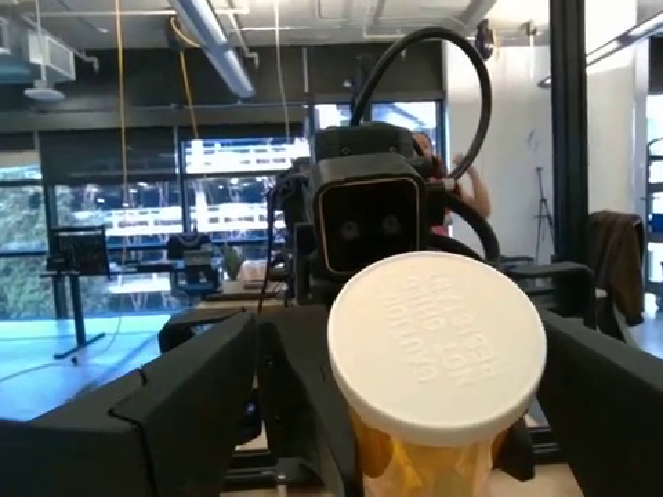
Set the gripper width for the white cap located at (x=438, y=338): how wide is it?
~1.6in
